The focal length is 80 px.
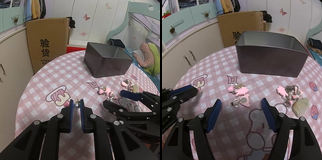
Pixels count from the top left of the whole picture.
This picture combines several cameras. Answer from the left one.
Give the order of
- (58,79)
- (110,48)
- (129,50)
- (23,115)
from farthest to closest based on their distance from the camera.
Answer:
(129,50)
(110,48)
(58,79)
(23,115)

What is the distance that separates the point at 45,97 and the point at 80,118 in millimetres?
82

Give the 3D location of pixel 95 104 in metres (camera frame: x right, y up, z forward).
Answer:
(0.033, -0.052, 0.155)

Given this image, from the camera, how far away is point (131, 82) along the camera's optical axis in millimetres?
218

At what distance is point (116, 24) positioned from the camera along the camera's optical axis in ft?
3.693

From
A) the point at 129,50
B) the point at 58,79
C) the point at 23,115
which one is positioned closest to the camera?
the point at 23,115

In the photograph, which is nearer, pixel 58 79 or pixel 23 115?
pixel 23 115

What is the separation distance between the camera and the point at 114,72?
0.221 meters

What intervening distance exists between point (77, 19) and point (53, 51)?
872 millimetres

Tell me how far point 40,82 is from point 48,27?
682mm

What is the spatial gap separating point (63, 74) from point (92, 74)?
3.23 inches

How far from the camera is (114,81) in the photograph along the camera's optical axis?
21.8 cm

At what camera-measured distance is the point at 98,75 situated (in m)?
0.205

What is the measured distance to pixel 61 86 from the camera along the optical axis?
0.172m

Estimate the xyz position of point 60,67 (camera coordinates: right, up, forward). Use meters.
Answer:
(-0.058, 0.036, 0.217)

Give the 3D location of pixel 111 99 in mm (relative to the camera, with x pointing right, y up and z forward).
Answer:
(74, -46, 165)

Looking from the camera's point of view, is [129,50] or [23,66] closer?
[23,66]

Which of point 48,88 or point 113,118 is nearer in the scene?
point 113,118

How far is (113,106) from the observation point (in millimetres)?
121

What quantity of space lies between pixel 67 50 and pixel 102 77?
42.62 inches

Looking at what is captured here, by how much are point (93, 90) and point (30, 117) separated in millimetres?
153

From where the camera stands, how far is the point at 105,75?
0.710 feet

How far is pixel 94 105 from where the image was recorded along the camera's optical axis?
0.154 m
